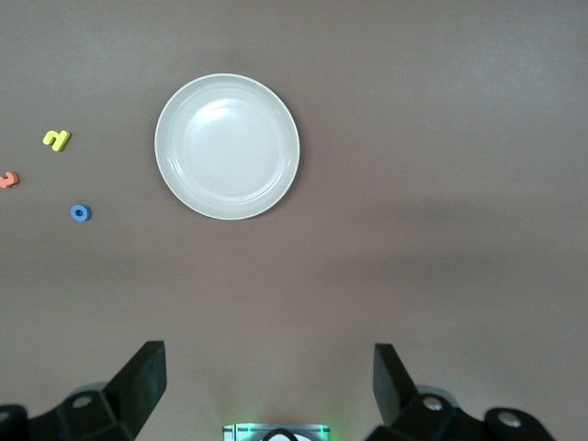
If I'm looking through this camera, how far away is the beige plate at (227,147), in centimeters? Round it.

51 centimeters.

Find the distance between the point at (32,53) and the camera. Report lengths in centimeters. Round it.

48 centimeters.

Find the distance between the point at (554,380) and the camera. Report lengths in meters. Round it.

0.63 meters.

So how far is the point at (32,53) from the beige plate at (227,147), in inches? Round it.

11 inches.

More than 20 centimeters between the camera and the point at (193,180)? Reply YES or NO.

YES.

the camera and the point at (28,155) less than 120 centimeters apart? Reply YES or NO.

YES.

